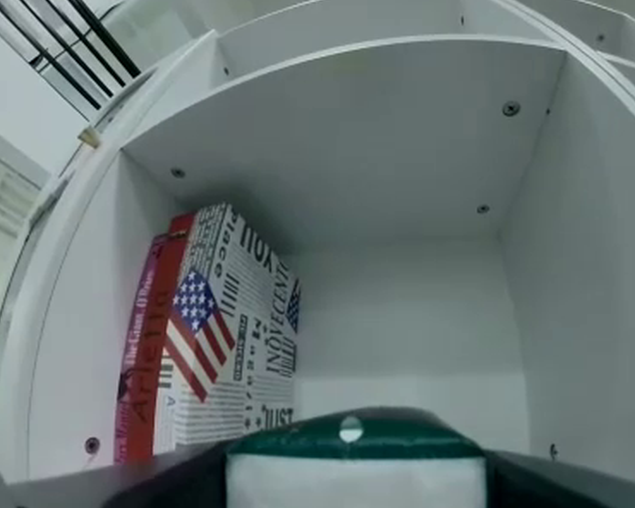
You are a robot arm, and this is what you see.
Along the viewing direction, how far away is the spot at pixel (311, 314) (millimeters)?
339
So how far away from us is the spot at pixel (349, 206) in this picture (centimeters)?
30.8
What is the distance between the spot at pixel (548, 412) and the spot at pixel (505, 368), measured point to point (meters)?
0.072
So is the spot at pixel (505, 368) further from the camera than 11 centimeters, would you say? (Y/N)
Y
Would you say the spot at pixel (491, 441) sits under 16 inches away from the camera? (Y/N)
Y
